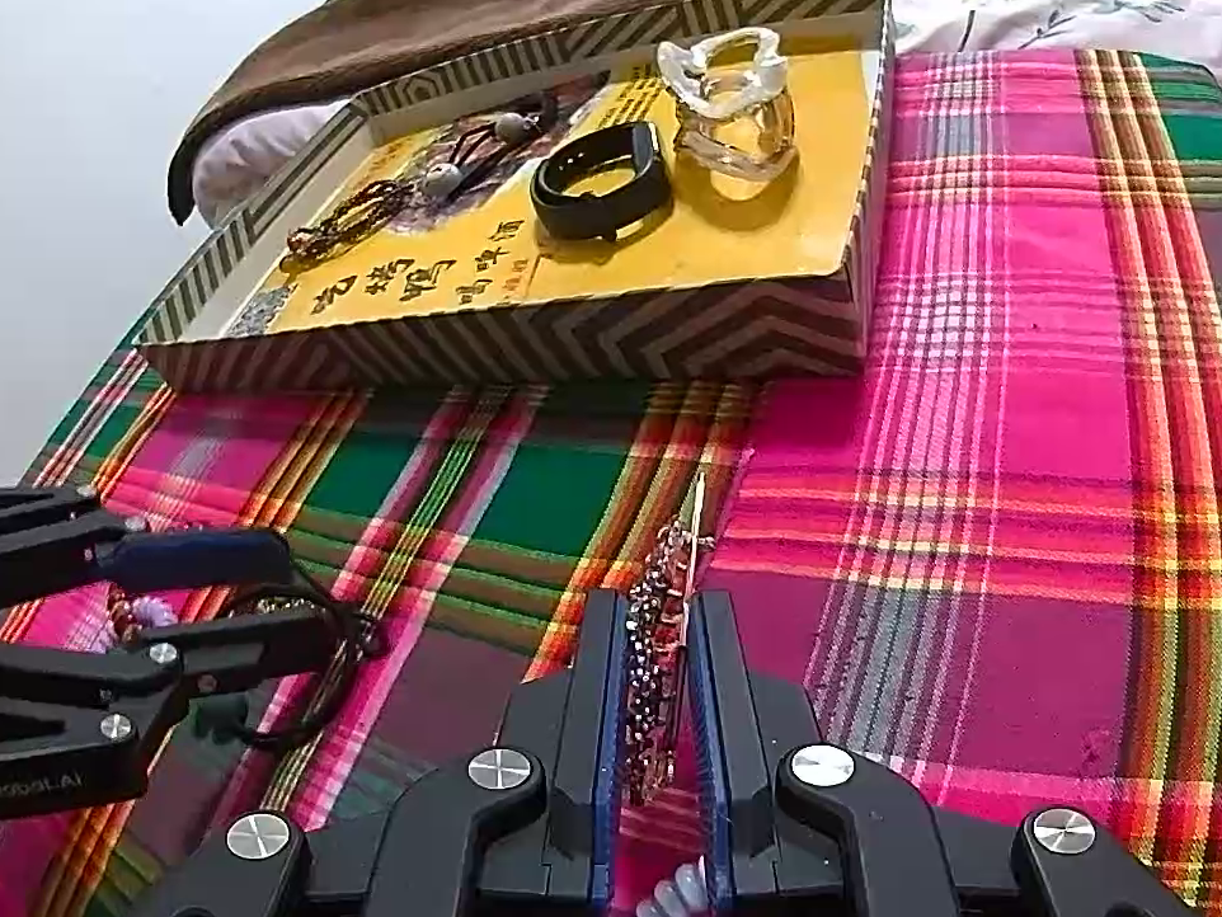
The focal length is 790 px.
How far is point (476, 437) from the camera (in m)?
0.235
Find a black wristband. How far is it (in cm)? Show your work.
Location: (567, 211)
Opposite edges: (533, 206), (665, 162)
Size in the image = sqrt((665 - 533)^2 + (206 - 162)^2) = 139 px
Real size: about 5.1 cm
Depth = focal length * real size / size in the image = 790 * 5.1 / 139 = 29.0 cm
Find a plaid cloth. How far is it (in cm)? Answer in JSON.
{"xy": [1089, 550], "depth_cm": 14.5}
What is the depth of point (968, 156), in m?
0.247
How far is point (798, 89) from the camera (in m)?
0.314
